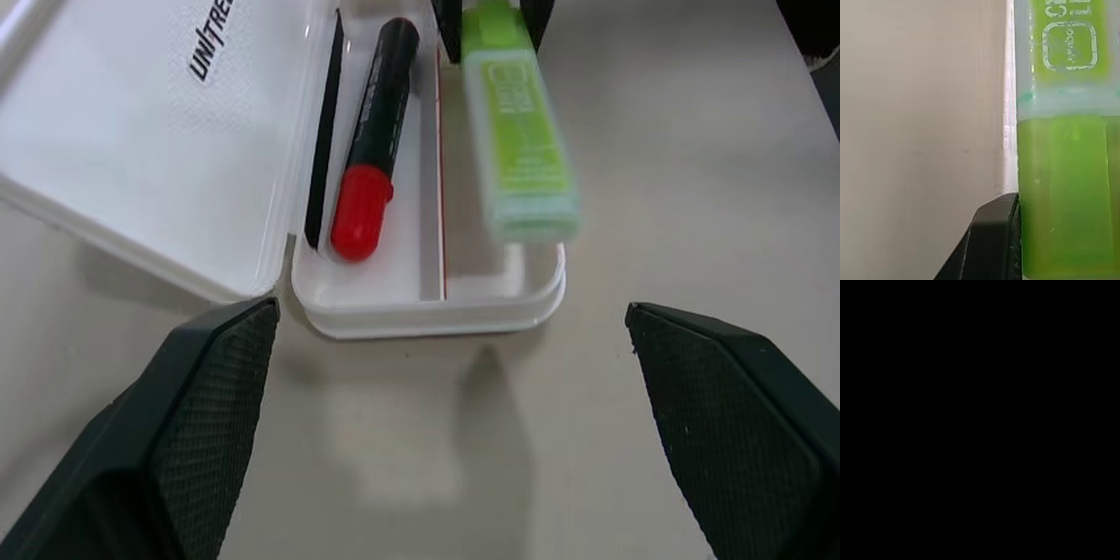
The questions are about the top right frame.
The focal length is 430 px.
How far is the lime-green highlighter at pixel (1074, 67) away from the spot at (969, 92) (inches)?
Best guess: 2.2 in.
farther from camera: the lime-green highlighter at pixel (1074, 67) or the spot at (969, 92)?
I think the spot at (969, 92).
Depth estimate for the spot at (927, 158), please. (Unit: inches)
5.4 in, roughly.
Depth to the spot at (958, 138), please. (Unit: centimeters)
Estimated at 13.8 cm.
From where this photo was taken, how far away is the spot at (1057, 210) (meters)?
Estimated at 0.086 m.
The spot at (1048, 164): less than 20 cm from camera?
yes
